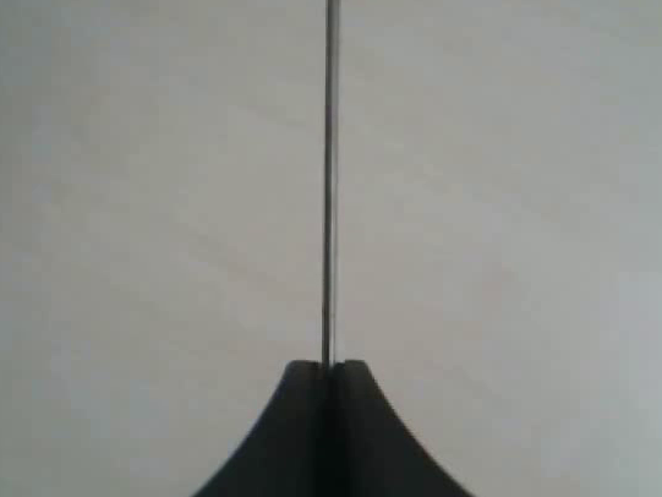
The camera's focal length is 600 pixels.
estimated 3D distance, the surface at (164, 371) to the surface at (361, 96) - 13 centimeters
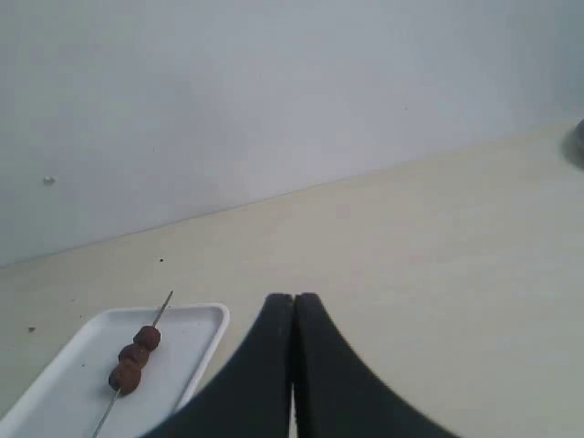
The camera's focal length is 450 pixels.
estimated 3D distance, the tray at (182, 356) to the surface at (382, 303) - 20 centimeters
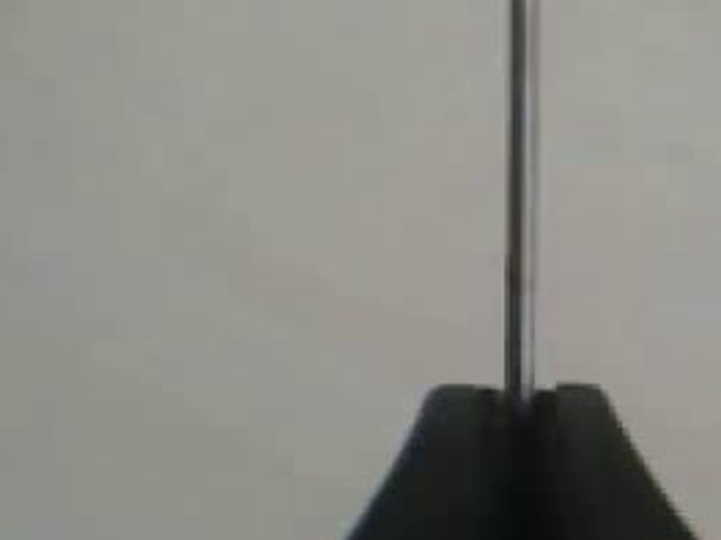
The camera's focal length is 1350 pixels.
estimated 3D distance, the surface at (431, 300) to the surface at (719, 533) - 7 centimeters
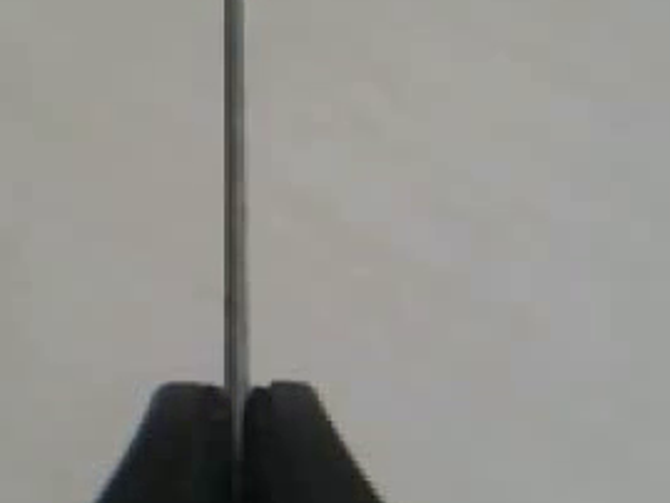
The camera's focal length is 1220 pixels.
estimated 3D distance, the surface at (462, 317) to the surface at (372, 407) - 3 centimeters
